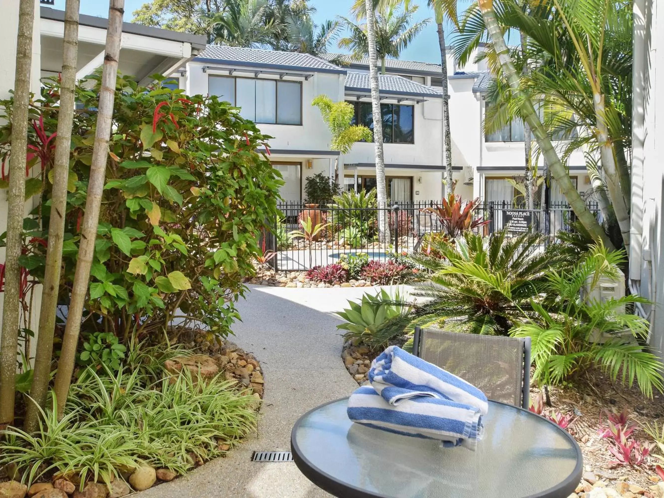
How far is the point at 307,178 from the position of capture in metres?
22.8

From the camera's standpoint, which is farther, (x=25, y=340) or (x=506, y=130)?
(x=506, y=130)

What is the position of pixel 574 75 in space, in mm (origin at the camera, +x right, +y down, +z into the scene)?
(2734, -1953, 6618)

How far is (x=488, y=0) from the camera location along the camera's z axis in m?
6.20

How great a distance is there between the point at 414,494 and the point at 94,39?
682 centimetres

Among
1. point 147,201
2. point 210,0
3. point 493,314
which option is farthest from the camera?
point 210,0

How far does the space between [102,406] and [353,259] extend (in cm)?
799

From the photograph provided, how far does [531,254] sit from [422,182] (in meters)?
21.0

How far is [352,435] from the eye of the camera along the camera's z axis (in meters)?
2.21

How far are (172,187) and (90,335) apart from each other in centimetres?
114

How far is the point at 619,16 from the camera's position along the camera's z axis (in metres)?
6.35

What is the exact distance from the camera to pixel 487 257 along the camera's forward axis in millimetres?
5141

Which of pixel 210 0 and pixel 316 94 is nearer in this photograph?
pixel 316 94

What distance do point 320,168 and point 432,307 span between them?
18.3 metres

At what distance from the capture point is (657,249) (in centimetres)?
501

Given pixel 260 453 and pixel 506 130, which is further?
pixel 506 130

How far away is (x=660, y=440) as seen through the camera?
12.1 ft

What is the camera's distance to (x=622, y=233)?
596cm

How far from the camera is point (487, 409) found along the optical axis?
222cm

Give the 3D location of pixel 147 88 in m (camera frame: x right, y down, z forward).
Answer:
(-1.37, -1.19, 4.35)

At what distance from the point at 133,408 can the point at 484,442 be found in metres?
2.23

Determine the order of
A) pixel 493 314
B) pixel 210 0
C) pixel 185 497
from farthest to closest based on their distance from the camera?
pixel 210 0
pixel 493 314
pixel 185 497

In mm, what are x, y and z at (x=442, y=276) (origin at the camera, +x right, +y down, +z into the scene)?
(949, 239, 5042)
